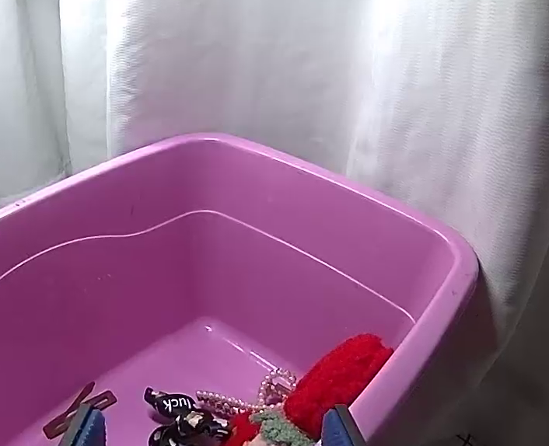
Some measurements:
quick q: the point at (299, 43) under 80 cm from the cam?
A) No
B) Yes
B
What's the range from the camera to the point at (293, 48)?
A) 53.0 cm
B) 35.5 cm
B
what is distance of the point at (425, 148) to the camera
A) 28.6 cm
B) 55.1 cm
A
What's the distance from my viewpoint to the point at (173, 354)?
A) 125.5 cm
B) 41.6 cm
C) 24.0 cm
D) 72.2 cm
B
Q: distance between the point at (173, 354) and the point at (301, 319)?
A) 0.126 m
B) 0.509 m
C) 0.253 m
A
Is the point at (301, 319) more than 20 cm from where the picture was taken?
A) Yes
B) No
A
